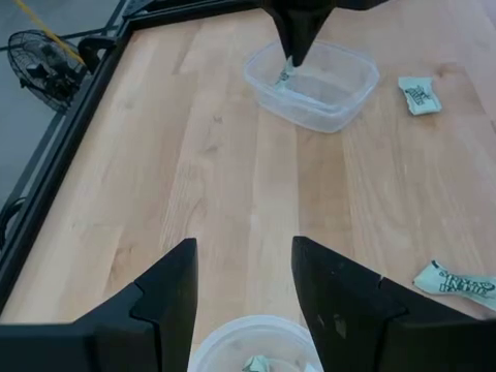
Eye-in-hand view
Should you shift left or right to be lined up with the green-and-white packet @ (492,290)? Easy: right.
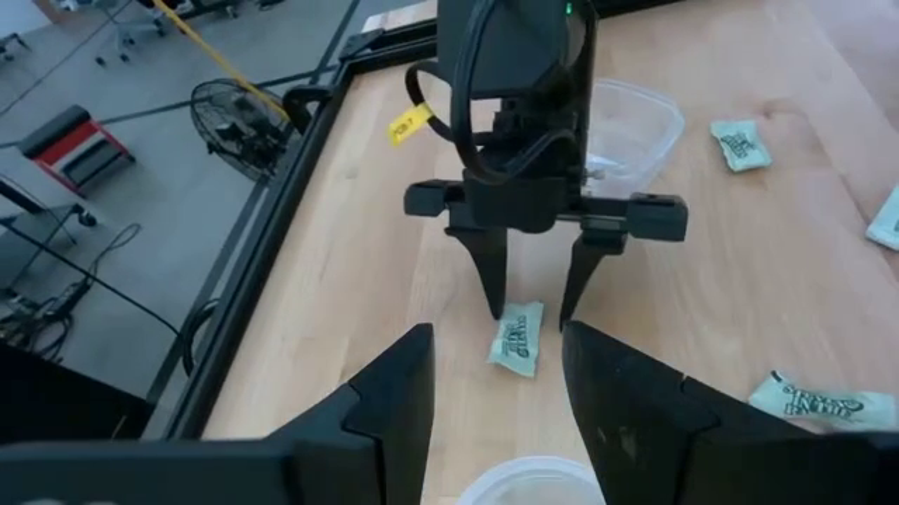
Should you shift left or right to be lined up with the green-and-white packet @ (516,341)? Easy: right.
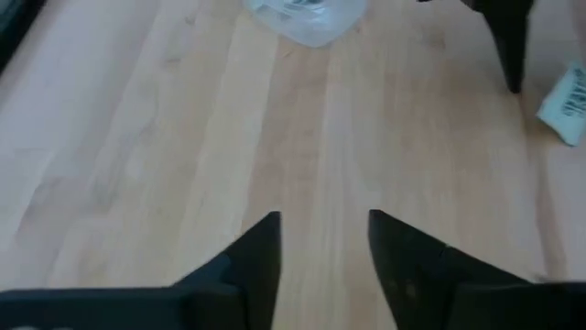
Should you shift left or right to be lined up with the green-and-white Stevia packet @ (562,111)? Easy: right.
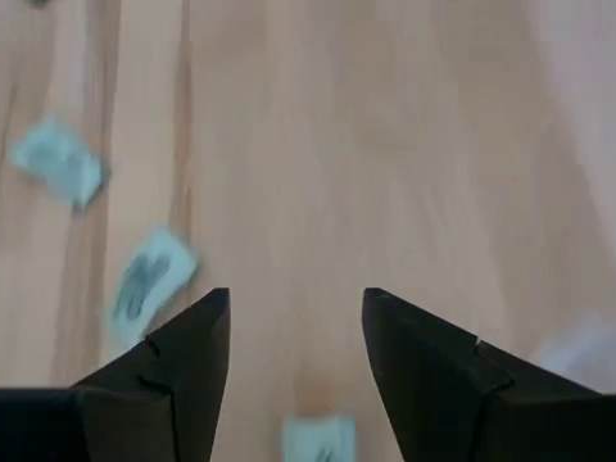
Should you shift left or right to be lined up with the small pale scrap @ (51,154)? Easy: left.
